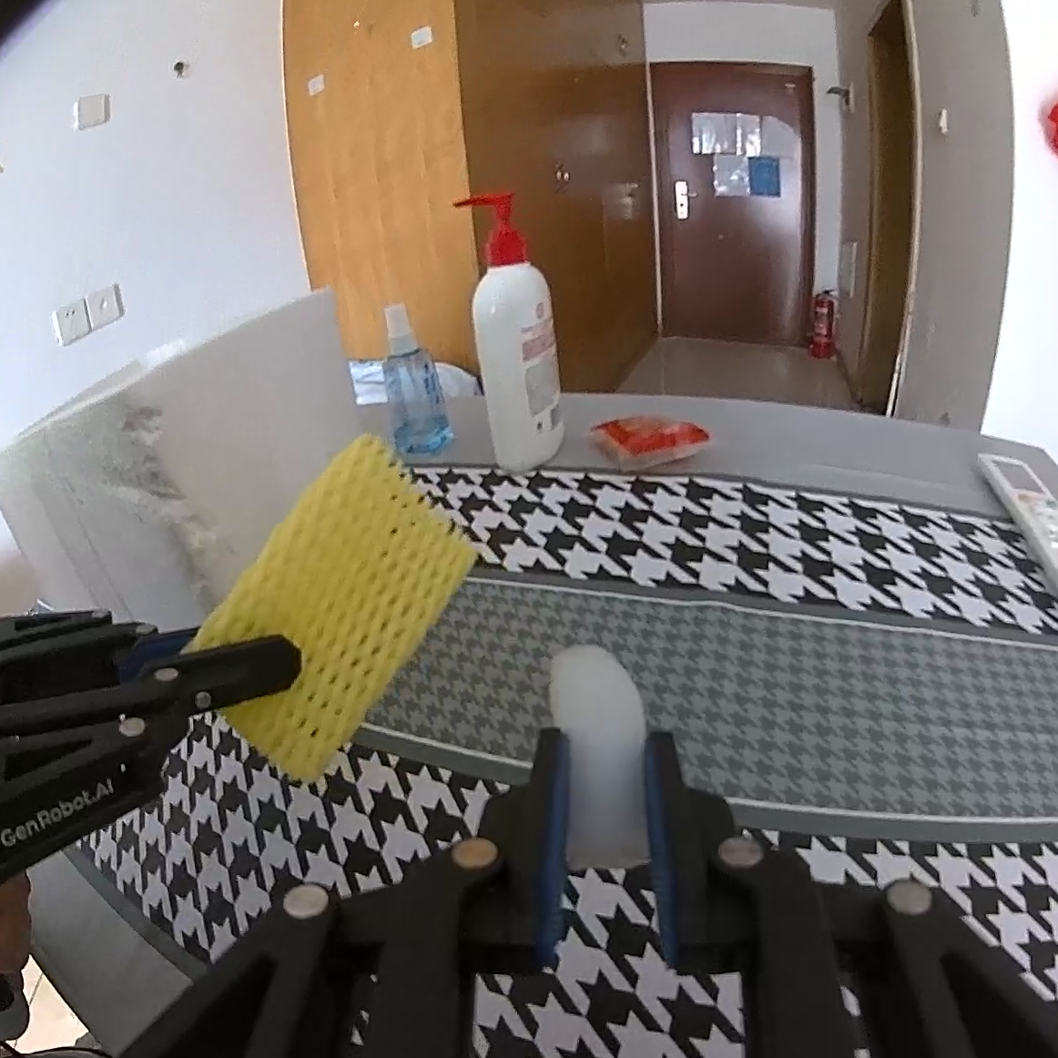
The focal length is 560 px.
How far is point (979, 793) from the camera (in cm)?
17.2
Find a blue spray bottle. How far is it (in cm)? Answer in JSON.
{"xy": [413, 399], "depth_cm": 40.7}
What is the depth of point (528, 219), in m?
1.43
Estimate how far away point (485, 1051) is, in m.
0.12
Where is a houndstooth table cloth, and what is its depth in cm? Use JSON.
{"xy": [786, 549], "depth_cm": 29.9}
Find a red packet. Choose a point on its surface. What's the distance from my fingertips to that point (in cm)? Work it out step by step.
Where the fingertips would meet: pixel (609, 756), depth: about 12.9 cm
Red packet: pixel (650, 438), depth: about 36.7 cm
Ahead = object depth - fingertip depth = 36.7 - 12.9 = 23.8 cm
Right of the fingertips: about 3.0 cm
Down from the fingertips: about -14.8 cm
Straight-line distance = sqrt(ahead^2 + right^2 + down^2) = sqrt(23.8^2 + 3.0^2 + (-14.8)^2) = 28.2 cm
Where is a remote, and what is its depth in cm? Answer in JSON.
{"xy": [1050, 529], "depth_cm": 27.1}
